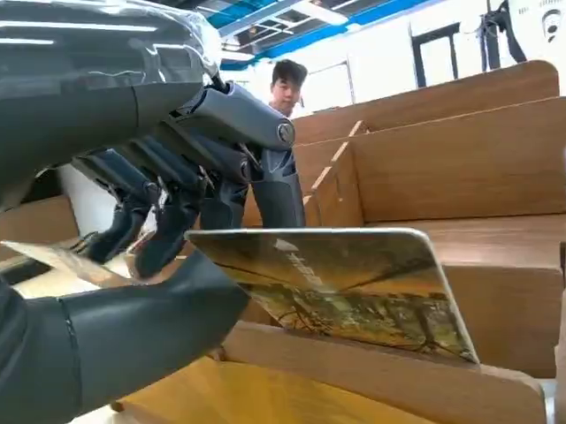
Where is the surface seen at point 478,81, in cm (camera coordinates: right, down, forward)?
(10.2, -6.8, 20.2)

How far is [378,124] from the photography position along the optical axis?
0.24 meters

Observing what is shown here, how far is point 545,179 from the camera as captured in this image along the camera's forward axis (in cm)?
17.6

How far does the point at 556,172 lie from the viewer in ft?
0.57

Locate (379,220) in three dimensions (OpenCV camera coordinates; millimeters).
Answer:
(56, 5, 224)

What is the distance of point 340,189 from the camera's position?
0.670 feet

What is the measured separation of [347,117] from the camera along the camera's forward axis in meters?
0.24

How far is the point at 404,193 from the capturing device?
0.688 ft

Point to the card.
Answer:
(339, 287)

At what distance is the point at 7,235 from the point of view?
76.9 centimetres

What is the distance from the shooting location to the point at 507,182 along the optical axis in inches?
7.22
